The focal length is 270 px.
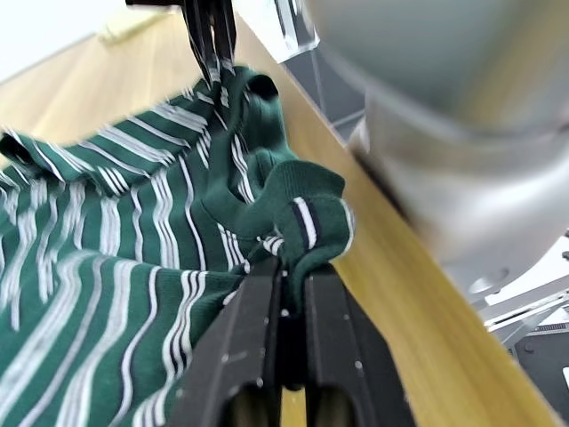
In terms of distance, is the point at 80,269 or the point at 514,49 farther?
the point at 80,269

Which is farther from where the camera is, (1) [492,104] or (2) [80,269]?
(2) [80,269]

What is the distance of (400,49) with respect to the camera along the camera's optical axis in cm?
7.7

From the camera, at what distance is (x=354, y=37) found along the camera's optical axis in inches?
3.20

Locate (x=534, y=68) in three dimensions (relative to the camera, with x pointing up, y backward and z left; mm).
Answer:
(42, -67, -63)

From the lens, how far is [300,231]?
3.24 inches

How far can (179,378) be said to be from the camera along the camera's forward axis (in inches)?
3.56

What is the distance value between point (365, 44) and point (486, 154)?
56 millimetres

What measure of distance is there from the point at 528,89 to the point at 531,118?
11mm

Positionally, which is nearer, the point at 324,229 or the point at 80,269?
the point at 324,229

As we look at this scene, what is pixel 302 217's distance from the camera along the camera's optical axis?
84 mm

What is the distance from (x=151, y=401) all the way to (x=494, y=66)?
14.3cm

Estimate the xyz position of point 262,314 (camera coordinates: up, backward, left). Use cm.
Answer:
(-1.9, -6.3, 0.6)

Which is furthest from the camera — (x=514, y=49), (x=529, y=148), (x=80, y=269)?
(x=80, y=269)

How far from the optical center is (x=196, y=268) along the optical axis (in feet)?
0.391

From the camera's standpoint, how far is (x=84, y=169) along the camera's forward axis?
195 millimetres

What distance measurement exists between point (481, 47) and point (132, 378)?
0.477 feet

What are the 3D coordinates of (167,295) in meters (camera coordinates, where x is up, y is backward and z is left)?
(-0.026, -0.110, 0.049)

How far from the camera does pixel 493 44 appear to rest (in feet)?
0.217

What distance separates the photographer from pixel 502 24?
0.204 feet

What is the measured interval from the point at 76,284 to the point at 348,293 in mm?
130

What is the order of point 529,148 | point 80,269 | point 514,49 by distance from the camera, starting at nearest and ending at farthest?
point 514,49, point 529,148, point 80,269

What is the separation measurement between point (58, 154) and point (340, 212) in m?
0.230
